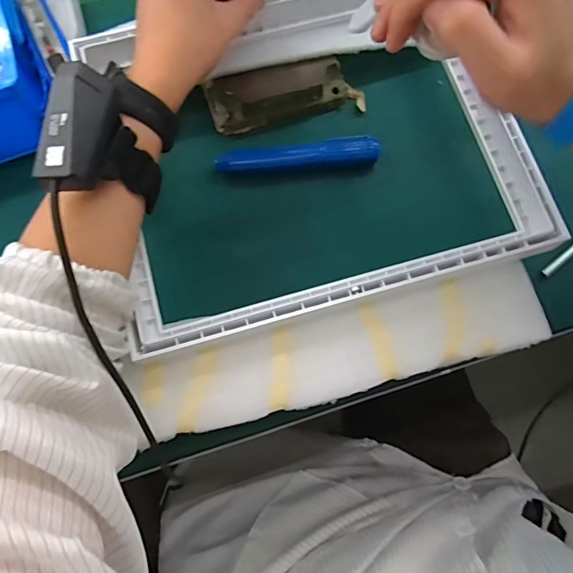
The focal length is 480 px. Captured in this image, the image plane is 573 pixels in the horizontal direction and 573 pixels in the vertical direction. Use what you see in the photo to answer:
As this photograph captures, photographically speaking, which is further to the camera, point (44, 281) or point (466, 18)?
point (44, 281)

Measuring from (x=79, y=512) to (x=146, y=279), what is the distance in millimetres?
170

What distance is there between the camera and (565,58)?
244 mm

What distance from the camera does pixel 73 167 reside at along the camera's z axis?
0.870 feet

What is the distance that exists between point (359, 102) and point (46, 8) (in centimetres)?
29.6

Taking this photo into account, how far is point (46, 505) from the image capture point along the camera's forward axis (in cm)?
23.3

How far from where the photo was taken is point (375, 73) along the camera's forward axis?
0.447 metres

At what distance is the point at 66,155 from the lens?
26.6cm

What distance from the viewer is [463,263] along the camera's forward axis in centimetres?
35.2

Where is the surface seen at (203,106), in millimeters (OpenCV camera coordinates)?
(-77, -166, 445)

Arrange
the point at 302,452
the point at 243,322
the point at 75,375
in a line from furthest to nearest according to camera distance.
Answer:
1. the point at 302,452
2. the point at 243,322
3. the point at 75,375

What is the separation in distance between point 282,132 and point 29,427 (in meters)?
0.328

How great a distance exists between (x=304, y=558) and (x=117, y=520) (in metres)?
0.274

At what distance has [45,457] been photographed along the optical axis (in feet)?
0.757

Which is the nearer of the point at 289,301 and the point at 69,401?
the point at 69,401

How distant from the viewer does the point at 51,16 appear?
1.418 ft

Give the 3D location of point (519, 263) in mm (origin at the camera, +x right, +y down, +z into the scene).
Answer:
(180, -18, 374)

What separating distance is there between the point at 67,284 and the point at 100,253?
35 millimetres

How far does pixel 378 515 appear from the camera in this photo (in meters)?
0.483

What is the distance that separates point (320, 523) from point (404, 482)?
105mm

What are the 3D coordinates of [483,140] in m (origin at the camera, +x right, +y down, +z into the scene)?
(0.161, -0.119, 0.395)

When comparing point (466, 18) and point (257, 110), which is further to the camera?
point (257, 110)

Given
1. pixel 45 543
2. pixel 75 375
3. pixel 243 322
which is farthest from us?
pixel 243 322
